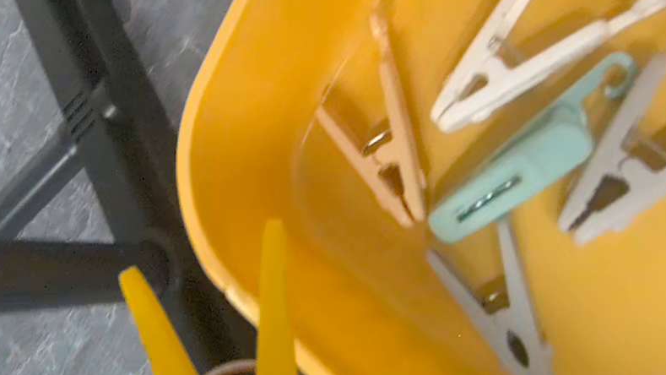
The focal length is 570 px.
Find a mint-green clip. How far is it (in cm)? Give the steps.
Location: (550, 145)
Opposite edges: (520, 131), (560, 177)
Apparent size = √((560 - 520)² + (177 - 131)²) = 61 px
Real size ≈ 1.8 cm
Distance from the camera = focal length · real size / apparent size = 570 · 1.8 / 61 = 16.8 cm
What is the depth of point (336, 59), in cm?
23.0
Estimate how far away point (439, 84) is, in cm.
21.3
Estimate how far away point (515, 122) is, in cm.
19.9
